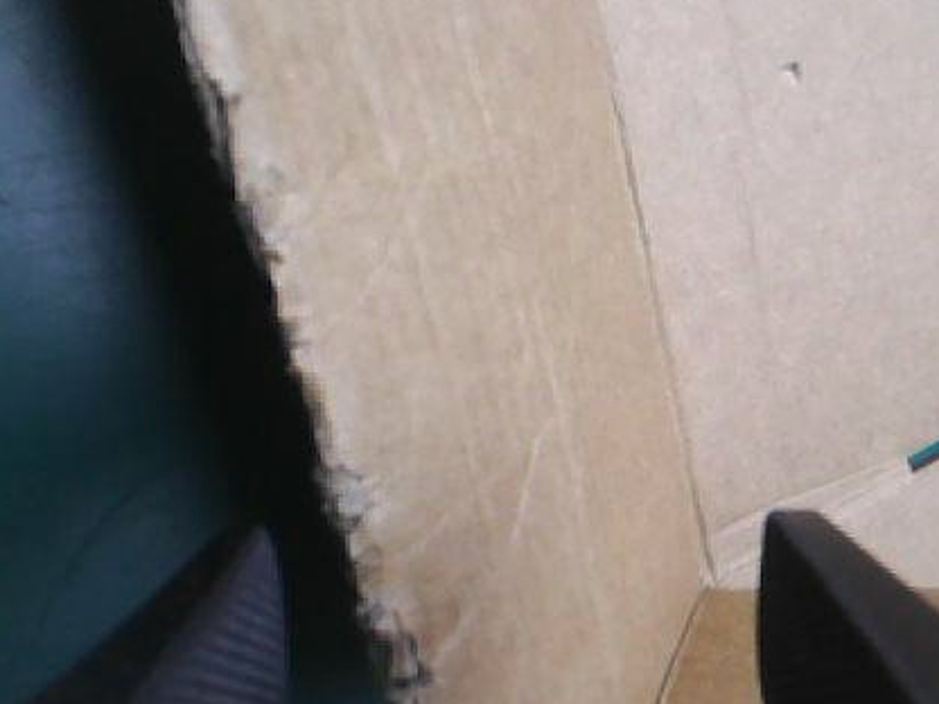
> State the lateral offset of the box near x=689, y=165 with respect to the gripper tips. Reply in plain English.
The off-center distance of the box near x=689, y=165 from the gripper centerline is 1.3 in to the right.
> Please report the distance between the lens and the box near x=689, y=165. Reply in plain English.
Looking through the camera, the box near x=689, y=165 is about 8.0 in away.
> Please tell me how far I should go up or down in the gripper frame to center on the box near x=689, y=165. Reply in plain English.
From the hand camera's perspective, the box near x=689, y=165 is offset from the gripper centerline by 1.0 in up.
